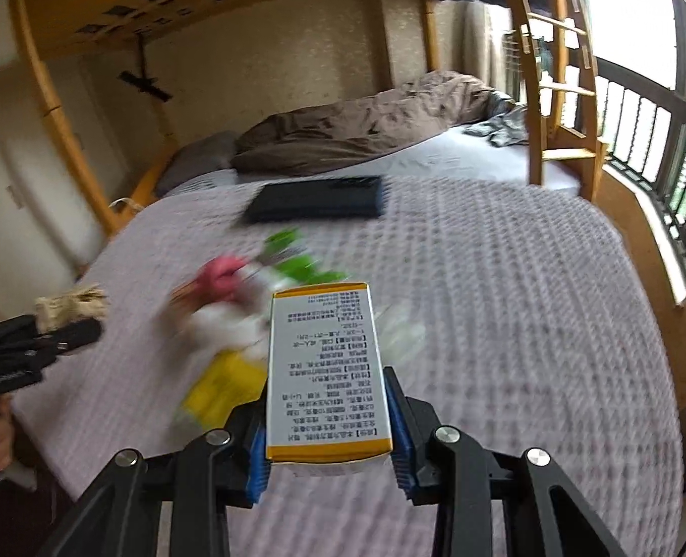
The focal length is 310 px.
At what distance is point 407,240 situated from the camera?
30.9cm

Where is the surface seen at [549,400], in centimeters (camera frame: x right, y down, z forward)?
(14.5, 8.1, 17.0)

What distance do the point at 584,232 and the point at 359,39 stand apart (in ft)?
7.766

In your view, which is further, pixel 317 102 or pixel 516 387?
pixel 317 102

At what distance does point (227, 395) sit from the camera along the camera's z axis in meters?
0.174

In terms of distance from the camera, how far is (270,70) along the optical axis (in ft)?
6.089

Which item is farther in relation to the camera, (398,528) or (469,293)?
(469,293)

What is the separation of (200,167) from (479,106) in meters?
1.630

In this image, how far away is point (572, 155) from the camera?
3.075 feet

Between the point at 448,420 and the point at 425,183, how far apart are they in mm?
296

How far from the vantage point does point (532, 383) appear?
182 millimetres

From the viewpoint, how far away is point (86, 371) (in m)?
0.261

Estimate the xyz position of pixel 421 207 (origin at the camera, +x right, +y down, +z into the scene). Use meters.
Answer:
(0.090, -0.082, 0.345)

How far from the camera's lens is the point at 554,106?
1.071 meters

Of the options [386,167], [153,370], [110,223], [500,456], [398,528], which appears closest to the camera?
[500,456]

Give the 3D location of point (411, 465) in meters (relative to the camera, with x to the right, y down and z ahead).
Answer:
(0.018, 0.047, 0.068)

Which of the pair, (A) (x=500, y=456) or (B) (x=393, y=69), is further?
(B) (x=393, y=69)

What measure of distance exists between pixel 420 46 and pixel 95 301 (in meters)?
2.566

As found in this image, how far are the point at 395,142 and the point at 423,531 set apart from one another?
5.095ft

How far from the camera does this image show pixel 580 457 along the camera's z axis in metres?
0.135

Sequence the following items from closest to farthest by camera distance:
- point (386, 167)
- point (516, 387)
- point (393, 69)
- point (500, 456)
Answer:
point (500, 456), point (516, 387), point (386, 167), point (393, 69)

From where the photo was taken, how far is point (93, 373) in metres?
0.257

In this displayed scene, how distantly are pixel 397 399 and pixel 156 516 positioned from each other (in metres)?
0.080
